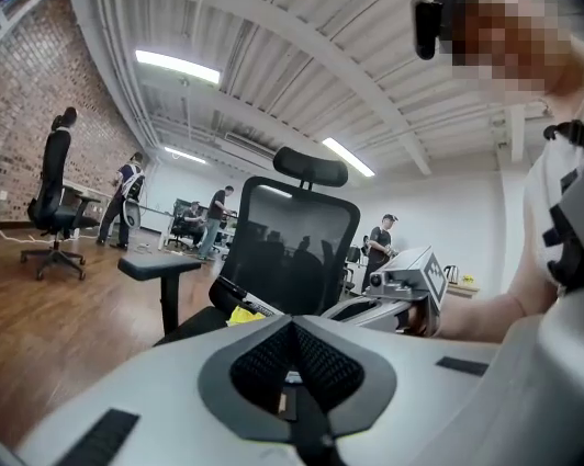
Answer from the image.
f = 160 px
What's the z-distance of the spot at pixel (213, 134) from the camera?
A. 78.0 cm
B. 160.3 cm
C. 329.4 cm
C. 329.4 cm
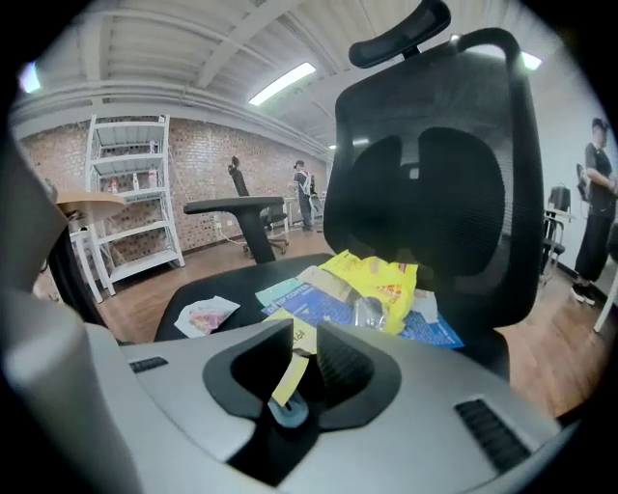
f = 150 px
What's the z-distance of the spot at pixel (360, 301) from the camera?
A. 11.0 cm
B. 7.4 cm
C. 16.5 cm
C. 16.5 cm
